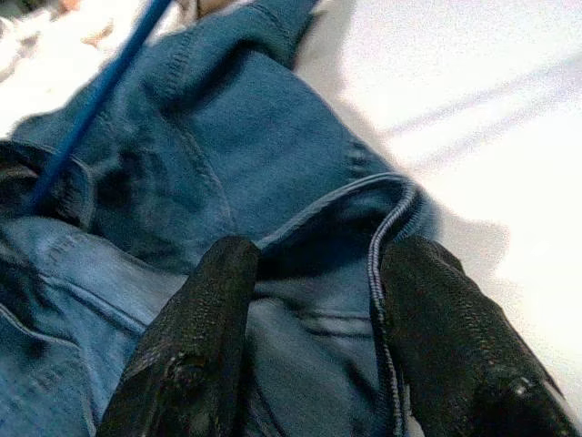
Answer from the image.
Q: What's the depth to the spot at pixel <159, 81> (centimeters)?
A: 20.1cm.
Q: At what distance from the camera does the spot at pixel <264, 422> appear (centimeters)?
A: 8.4cm.
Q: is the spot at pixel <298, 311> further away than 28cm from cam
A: No.
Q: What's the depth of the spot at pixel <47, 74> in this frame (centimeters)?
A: 44.4cm.
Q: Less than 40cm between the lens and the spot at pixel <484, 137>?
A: Yes.
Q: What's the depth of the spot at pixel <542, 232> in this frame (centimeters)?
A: 14.9cm.
